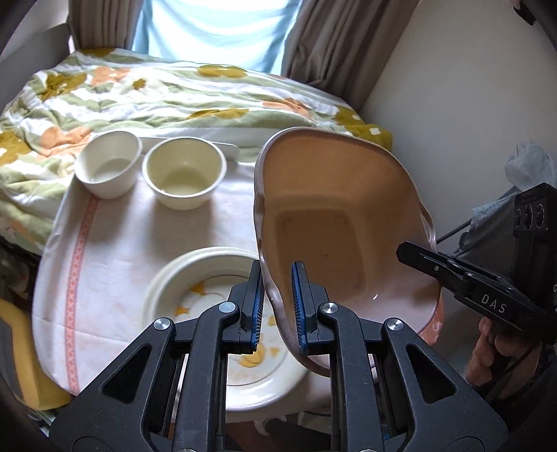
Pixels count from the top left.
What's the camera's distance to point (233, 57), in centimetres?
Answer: 113.3 centimetres
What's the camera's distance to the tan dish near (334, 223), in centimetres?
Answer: 18.3 centimetres
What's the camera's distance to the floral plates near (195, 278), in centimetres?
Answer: 21.6 centimetres
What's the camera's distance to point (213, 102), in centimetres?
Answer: 75.0 centimetres
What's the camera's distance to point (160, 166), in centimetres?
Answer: 27.3 centimetres
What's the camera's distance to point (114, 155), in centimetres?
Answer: 27.0 centimetres
